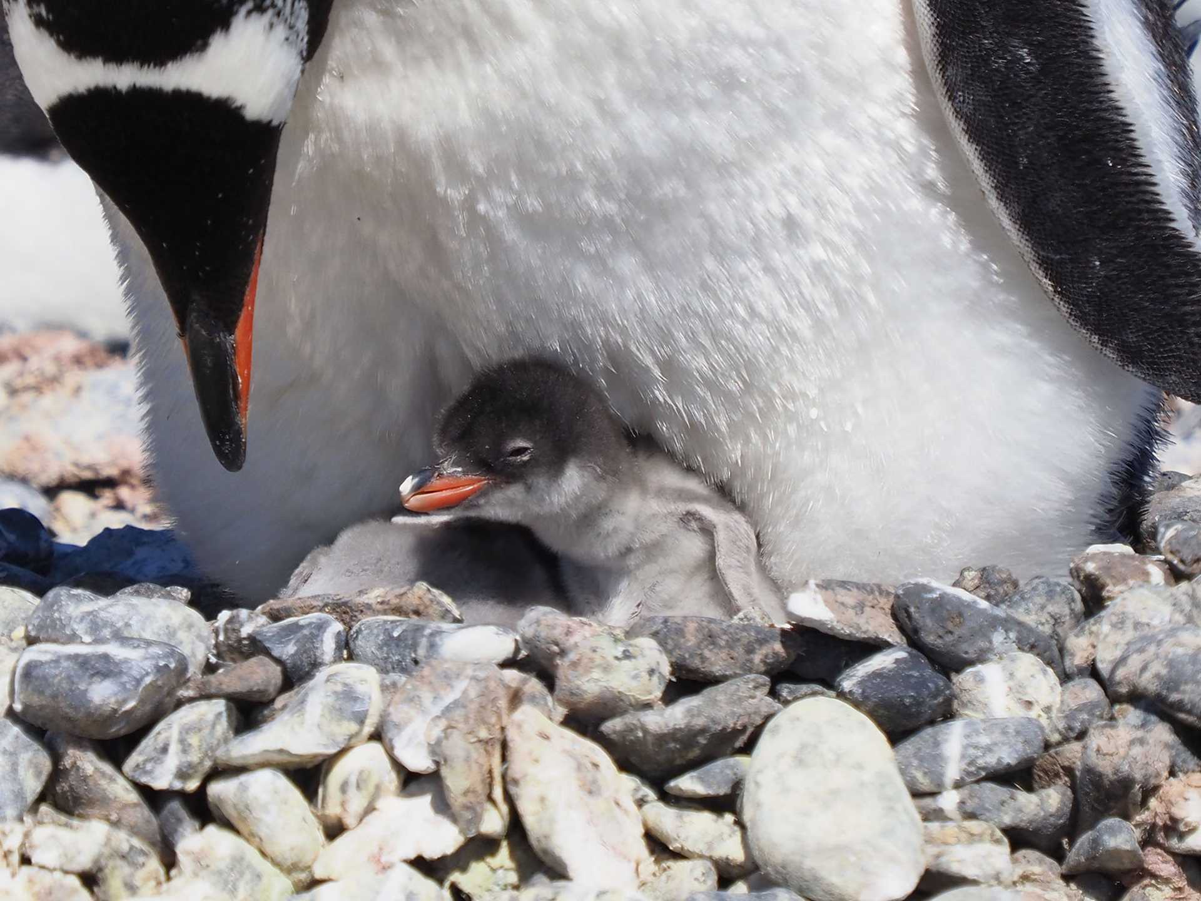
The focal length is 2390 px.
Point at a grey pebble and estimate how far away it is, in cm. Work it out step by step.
Position in the image: (119, 622)
Edge pixels: (32, 613), (208, 632)
Apparent span = sqrt((208 - 32)^2 + (632 - 613)^2) = 177 px
Real span: about 4.2 cm
Depth = focal length * real span / apparent span = 2390 * 4.2 / 177 = 56.7 cm
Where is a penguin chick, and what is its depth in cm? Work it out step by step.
Position in the image: (591, 500)
Edge pixels: (447, 410), (782, 619)
Apparent span = sqrt((782 - 447)^2 + (619 - 410)^2) = 395 px
Real span: about 10.9 cm
Depth = focal length * real span / apparent span = 2390 * 10.9 / 395 = 66.0 cm
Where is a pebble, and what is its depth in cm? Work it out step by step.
Position in the image: (369, 605)
Edge pixels: (258, 608), (453, 603)
Apparent span = sqrt((453 - 258)^2 + (608 - 603)^2) = 195 px
Real span: about 4.9 cm
Depth = focal length * real span / apparent span = 2390 * 4.9 / 195 = 60.1 cm
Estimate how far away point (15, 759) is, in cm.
52.6
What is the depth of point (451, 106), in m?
0.578
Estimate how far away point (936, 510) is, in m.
0.638
